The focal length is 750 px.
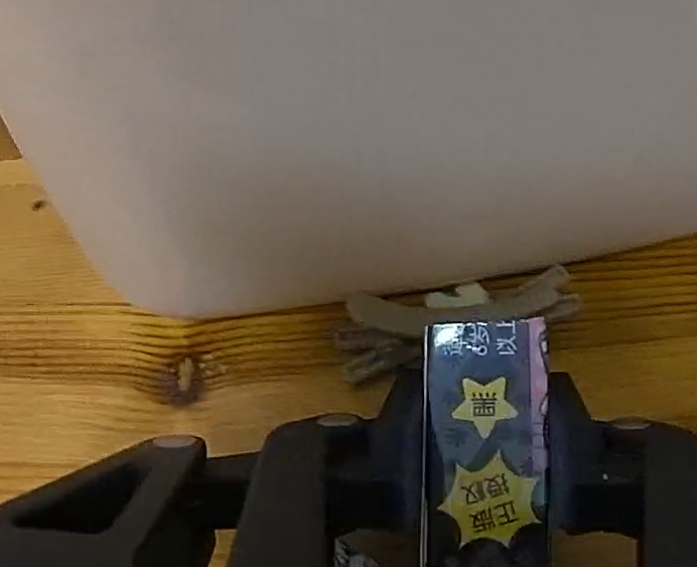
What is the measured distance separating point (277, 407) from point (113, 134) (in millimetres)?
82

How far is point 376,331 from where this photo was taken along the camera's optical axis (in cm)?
18.0

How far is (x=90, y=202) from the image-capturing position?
0.455 ft

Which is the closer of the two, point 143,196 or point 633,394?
point 143,196

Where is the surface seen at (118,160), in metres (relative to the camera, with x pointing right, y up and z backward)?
(-0.040, 0.020, -0.125)

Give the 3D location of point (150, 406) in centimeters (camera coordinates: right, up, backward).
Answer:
(-4.9, -3.0, -17.8)

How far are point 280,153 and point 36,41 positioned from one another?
0.152ft

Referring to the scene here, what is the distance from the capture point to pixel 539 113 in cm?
12.7

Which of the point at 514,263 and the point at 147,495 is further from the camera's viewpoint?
the point at 514,263

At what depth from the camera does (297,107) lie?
0.118 metres

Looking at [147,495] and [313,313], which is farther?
[313,313]

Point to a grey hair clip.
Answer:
(455, 315)

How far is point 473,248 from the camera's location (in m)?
0.169

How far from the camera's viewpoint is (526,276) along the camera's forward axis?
0.611 feet

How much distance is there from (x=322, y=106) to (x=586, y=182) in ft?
0.209

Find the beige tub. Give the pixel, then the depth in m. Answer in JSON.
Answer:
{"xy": [485, 76], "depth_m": 0.116}

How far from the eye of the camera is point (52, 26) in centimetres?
9.6

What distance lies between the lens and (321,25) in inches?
4.01

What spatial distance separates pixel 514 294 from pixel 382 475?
0.089 metres
